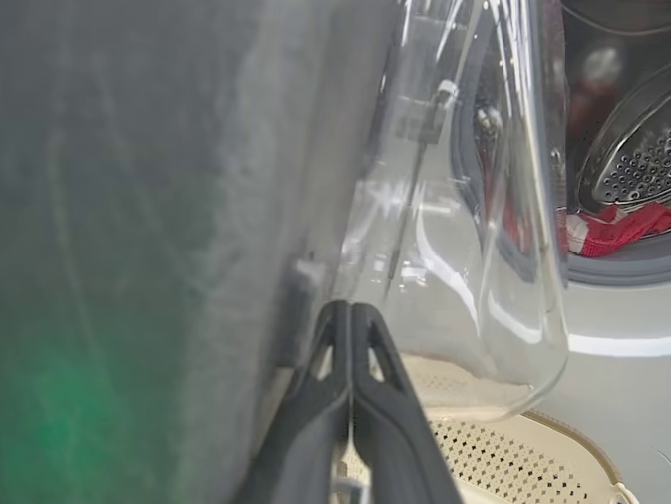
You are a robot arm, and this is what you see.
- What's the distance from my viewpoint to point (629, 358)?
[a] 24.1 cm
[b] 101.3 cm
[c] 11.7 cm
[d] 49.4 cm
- d
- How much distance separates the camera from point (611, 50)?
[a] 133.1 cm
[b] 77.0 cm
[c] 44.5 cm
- c
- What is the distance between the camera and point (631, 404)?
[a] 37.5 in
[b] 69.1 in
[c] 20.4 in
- c
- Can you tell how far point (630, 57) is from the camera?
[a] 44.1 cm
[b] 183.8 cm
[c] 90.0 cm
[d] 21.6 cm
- a
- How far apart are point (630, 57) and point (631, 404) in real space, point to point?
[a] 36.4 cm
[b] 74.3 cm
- a
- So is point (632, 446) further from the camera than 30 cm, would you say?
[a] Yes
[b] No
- a
